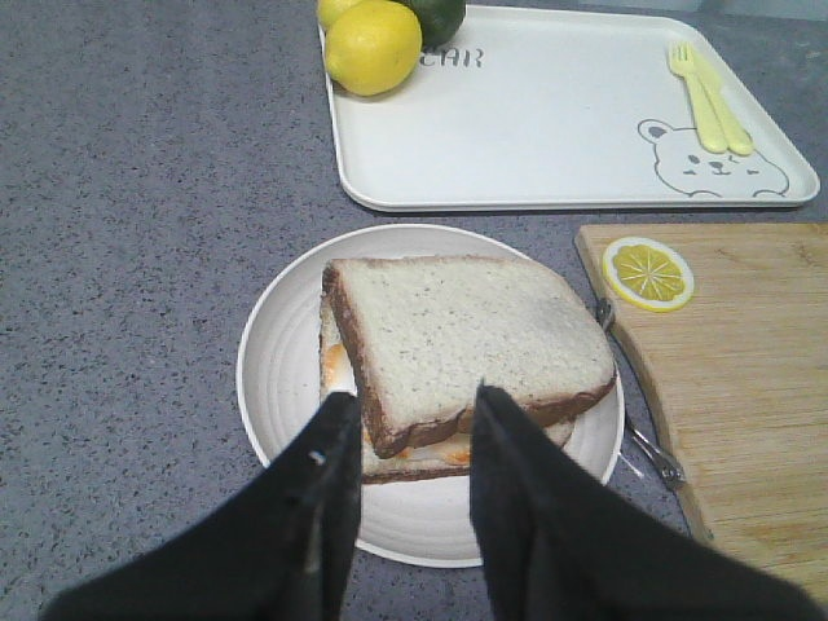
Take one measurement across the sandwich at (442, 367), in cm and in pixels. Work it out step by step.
True size ~ 15.0 cm
Edges: (321, 371), (614, 363)
Size in pixels = sqrt((614 - 321)**2 + (371 - 363)**2) = 293 px
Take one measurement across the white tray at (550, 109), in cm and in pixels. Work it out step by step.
True size ~ 37.6 cm
Edges: (330, 110), (759, 104)
Size in pixels = sqrt((759 - 330)**2 + (110 - 104)**2) = 429 px
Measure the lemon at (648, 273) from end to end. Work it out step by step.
True size ~ 5.8 cm
Edges: (604, 252), (691, 295)
Size in pixels = sqrt((691 - 604)**2 + (295 - 252)**2) = 97 px
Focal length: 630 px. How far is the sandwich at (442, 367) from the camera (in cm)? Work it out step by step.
Distance from the camera = focal length * true size / size in pixels = 630 * 15.0 / 293 = 32.3 cm
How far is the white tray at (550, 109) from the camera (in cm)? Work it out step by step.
Distance from the camera = focal length * true size / size in pixels = 630 * 37.6 / 429 = 55.2 cm
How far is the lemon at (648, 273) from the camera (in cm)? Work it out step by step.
Distance from the camera = focal length * true size / size in pixels = 630 * 5.8 / 97 = 37.7 cm
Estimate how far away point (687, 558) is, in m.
0.066
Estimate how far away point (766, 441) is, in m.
0.340
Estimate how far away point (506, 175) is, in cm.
47.0
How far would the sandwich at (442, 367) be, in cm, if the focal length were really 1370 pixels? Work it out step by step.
Distance from the camera = focal length * true size / size in pixels = 1370 * 15.0 / 293 = 70.1 cm
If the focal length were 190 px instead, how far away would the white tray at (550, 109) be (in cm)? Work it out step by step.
Distance from the camera = focal length * true size / size in pixels = 190 * 37.6 / 429 = 16.7 cm
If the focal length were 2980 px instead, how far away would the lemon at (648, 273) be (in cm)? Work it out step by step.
Distance from the camera = focal length * true size / size in pixels = 2980 * 5.8 / 97 = 178.2 cm
